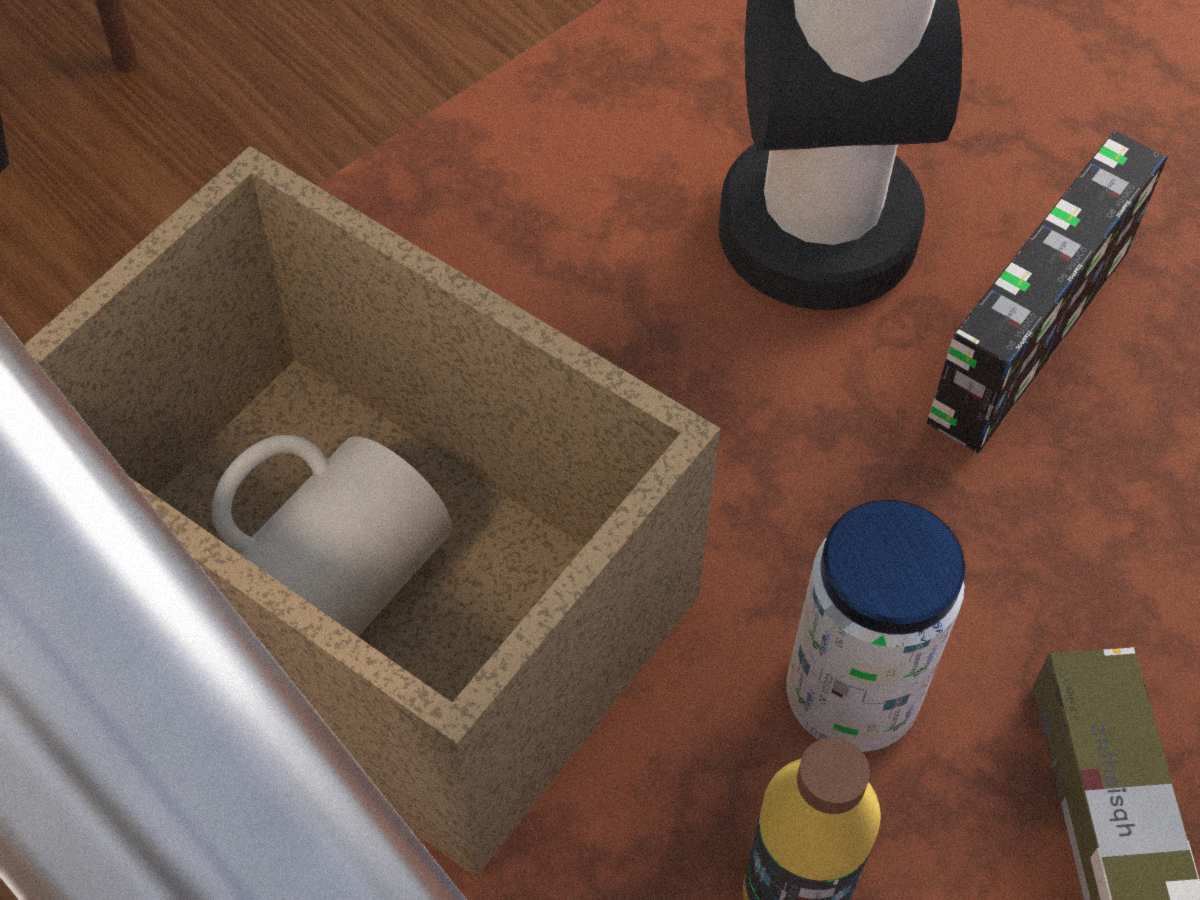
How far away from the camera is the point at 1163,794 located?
2.863ft

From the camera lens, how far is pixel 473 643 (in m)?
0.954

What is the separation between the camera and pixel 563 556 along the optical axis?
0.984 m

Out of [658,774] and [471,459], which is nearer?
[658,774]

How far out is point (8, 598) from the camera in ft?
1.104

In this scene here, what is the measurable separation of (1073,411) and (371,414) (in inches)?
16.45

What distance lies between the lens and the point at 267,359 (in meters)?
1.028

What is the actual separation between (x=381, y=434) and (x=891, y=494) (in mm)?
299

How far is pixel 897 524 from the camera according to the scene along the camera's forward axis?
82.8cm

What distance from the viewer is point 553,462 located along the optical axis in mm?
937

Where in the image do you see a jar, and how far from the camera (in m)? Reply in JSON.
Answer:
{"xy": [875, 623], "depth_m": 0.806}

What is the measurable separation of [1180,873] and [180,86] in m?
1.573

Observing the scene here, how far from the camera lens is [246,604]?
0.792 m

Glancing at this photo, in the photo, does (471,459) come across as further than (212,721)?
Yes

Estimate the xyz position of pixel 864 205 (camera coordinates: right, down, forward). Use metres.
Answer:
(0.158, -0.146, 1.044)

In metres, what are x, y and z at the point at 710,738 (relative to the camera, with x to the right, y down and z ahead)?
(0.059, 0.153, 0.929)

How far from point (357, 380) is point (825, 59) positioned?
1.057 feet

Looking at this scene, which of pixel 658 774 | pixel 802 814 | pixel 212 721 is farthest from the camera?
pixel 658 774

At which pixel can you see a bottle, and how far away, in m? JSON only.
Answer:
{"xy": [814, 827], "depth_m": 0.764}
